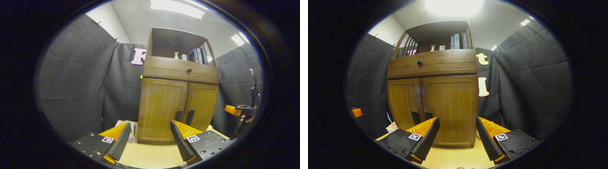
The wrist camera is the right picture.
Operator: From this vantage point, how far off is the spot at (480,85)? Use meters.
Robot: 1.068 m.
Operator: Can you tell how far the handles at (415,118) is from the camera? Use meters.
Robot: 0.310 m.
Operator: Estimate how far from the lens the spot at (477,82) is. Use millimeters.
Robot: 339 mm.
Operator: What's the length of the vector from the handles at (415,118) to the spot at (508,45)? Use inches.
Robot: 52.5 in.
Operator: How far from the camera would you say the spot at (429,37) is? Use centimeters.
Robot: 59.9 cm.
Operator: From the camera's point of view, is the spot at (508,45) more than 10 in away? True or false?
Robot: True.
